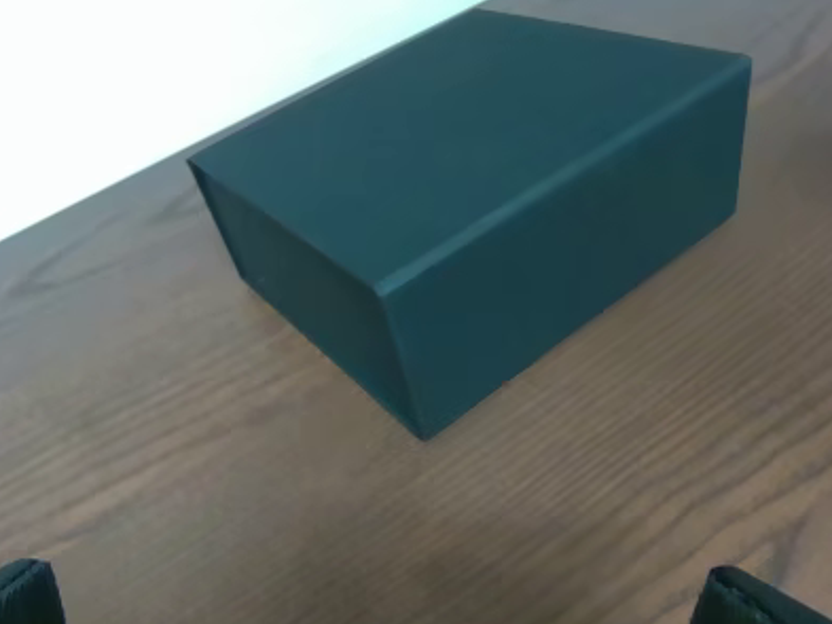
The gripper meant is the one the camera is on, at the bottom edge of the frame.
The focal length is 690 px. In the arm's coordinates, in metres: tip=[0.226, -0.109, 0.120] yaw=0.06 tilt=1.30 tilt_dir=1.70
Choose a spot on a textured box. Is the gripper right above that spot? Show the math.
Textured box: pixel (462, 195)
Where the gripper would land: below the picture
Error right in the picture ~ 0.024 m
Error up in the picture ~ 0.189 m
Picture right, in the arm's axes = (cos(yaw), sin(yaw)) = (cos(0.06), sin(0.06)) = (0.998, 0.060)
Picture up, in the arm's axes = (-sin(yaw), cos(yaw)) = (-0.060, 0.998)
Move = error right * picture right + error up * picture up = 0.024 * (0.998, 0.060) + 0.189 * (-0.060, 0.998) = (0.013, 0.190) m
Goal = tip + move = (0.226, -0.109) + (0.013, 0.190) = (0.239, 0.081) m
Distance to move = sqrt(0.013**2 + 0.190**2) = 0.190 m
Lined up (within 0.02 m)? 0.190 >= 0.02, so no
